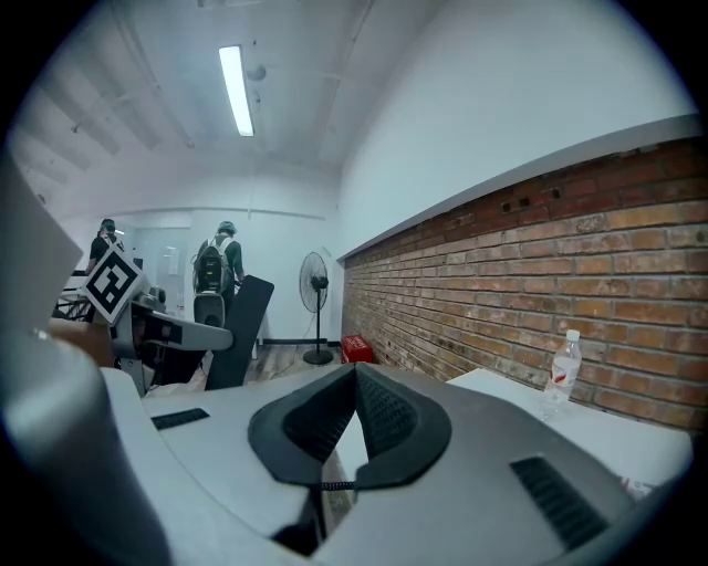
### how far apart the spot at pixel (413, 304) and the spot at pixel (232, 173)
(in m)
I'd say 3.403 m.

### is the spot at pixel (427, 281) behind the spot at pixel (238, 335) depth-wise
Yep.

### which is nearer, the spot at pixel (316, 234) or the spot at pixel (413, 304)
That's the spot at pixel (413, 304).

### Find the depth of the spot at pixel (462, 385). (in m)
0.438 m.

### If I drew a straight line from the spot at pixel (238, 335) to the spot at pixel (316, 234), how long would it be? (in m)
Roughly 2.661 m.

